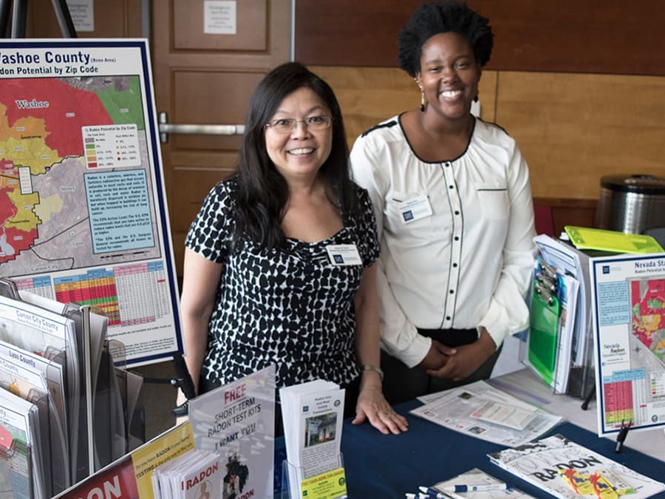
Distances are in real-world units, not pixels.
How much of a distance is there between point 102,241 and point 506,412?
1048 mm

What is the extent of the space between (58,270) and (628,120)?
3.42 m

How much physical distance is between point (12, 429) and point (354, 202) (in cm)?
102

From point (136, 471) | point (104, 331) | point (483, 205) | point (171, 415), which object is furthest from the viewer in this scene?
point (171, 415)

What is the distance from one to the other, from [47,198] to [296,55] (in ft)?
8.63

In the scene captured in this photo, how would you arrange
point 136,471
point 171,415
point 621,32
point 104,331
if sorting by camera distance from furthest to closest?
point 621,32, point 171,415, point 104,331, point 136,471

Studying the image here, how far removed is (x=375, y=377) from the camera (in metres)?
1.93

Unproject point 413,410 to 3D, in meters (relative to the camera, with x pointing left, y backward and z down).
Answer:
(-0.20, -1.85, 0.39)

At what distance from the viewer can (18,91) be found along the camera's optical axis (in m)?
1.68

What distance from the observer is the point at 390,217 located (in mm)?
2056

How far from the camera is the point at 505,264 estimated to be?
2218mm

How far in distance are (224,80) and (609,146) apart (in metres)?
2.21

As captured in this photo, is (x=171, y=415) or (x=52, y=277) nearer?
(x=52, y=277)

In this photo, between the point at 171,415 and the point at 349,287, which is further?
the point at 171,415

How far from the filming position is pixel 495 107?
13.6ft

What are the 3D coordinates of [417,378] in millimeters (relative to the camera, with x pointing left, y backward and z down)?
(-239, -2149, 365)

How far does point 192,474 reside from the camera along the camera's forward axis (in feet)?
3.46

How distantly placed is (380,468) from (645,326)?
2.25 feet

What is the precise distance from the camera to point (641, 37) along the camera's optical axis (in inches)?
161

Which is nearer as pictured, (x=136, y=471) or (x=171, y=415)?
(x=136, y=471)

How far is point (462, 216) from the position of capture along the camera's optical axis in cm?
208

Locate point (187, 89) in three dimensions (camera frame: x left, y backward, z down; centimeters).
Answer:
(85, -443, -93)

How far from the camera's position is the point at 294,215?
1.84 metres
